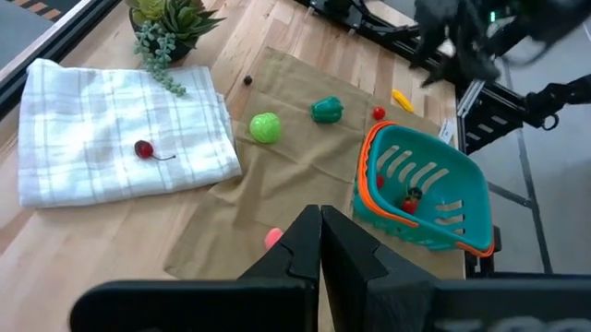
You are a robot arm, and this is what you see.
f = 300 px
How many m is the red cherry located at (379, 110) from the camera along each axis? The axes are x right, y up, z forward; give signed x, y, z.
[0.163, 0.117, 0.599]
xyz of the green pepper relative to the camera, in m, axes x right, y up, z forward.
[0.049, 0.103, 0.523]
